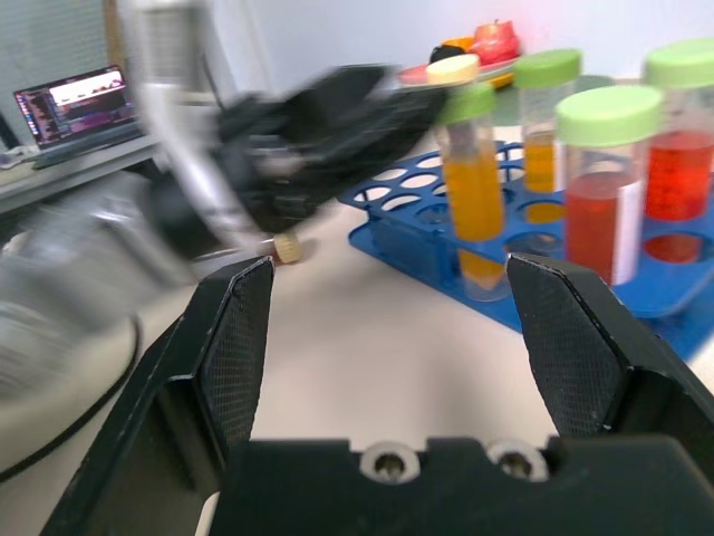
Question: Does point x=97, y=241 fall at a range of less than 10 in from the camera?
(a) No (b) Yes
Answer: b

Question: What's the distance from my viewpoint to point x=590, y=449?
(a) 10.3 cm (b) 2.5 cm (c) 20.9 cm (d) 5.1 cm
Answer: d

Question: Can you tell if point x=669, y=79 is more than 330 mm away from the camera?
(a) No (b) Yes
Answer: a

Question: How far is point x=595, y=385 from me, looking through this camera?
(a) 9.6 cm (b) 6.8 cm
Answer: b

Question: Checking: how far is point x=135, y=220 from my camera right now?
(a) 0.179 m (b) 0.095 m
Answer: a

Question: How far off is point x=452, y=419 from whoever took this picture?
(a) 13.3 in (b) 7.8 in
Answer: b

